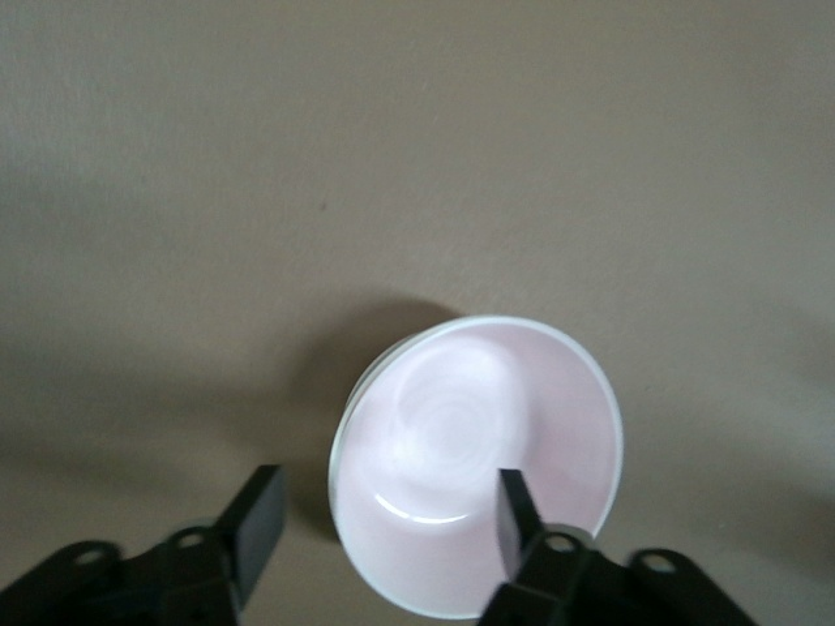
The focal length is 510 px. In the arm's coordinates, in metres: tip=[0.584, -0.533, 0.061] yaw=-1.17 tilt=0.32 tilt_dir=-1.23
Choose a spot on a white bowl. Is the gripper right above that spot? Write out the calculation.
White bowl: at (474, 397)
Spot straight below the gripper: (362, 459)
Error right in the image: about 0.051 m
Error up in the image: about 0.021 m
Image right, in the arm's axes = (cos(yaw), sin(yaw)) = (cos(-1.17), sin(-1.17)) = (0.390, -0.921)
Image up, in the arm's axes = (-sin(yaw), cos(yaw)) = (0.921, 0.390)
Move = error right * image right + error up * image up = 0.051 * (0.390, -0.921) + 0.021 * (0.921, 0.390) = (0.039, -0.039) m
Target = tip + move = (0.584, -0.533) + (0.039, -0.039) = (0.623, -0.572) m
Length of the move = sqrt(0.039^2 + (-0.039)^2) = 0.055 m
Lined up (within 0.02 m)? 0.055 >= 0.02, so no
